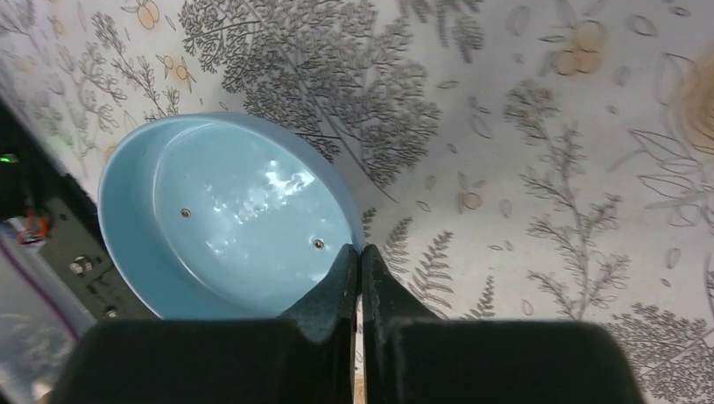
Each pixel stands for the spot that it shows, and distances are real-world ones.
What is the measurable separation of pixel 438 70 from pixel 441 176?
4.4cm

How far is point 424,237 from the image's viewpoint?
0.18 m

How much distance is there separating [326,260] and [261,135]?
0.06 metres

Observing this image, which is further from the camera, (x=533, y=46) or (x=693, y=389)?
(x=693, y=389)

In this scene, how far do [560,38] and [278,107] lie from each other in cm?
12.0

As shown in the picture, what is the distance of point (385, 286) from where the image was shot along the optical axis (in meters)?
0.10

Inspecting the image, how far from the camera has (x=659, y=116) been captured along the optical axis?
0.12 meters

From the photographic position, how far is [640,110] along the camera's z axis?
0.12m

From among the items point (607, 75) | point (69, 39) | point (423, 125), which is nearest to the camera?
point (607, 75)

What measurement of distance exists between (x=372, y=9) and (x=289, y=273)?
11.6 centimetres

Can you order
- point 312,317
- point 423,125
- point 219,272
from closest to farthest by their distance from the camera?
point 312,317 < point 423,125 < point 219,272

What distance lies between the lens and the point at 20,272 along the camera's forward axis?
1.200 ft

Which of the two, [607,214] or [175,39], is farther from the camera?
[175,39]

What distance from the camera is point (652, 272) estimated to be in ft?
0.47

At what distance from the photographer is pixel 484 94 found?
14.2cm

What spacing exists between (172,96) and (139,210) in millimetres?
73

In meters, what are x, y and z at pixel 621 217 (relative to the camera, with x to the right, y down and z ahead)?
(0.101, 0.006, 0.141)

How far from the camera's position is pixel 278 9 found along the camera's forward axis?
0.528ft

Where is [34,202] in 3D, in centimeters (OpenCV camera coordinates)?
(-24.1, 0.1, 28.4)

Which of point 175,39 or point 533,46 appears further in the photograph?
point 175,39

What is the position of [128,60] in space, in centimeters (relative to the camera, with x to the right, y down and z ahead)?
(-12.5, -7.7, 20.7)

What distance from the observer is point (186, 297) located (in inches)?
7.07

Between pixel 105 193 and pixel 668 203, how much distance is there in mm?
210
